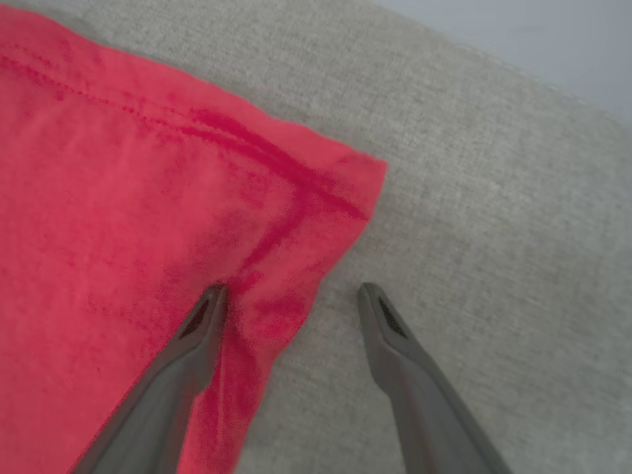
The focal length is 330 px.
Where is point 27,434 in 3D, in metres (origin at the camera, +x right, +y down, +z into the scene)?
(-0.097, 0.067, 0.097)

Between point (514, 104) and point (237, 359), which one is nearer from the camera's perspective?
point (237, 359)

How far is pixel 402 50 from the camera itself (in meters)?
0.13

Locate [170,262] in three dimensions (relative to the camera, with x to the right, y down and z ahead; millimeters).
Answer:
(-50, 9, 107)

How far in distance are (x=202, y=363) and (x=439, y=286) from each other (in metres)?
0.08

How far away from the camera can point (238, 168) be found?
11.1 centimetres

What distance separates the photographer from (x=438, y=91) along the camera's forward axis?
12.6 cm

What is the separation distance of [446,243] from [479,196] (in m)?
0.02

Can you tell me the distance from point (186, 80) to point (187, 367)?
3.80 inches

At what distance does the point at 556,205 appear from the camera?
125mm

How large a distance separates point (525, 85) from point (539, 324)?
90 mm

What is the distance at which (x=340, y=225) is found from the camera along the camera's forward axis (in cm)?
11.4

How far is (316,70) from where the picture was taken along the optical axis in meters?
0.12

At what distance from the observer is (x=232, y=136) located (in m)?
0.11

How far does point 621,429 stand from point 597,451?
12 millimetres

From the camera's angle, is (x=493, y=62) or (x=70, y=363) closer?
(x=70, y=363)

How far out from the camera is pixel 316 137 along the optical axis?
11.3 cm

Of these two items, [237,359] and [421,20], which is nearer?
[237,359]

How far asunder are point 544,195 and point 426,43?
0.07 meters

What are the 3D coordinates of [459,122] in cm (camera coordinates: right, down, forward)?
(5.3, -4.3, 12.5)

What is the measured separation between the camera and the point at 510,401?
11.4 cm
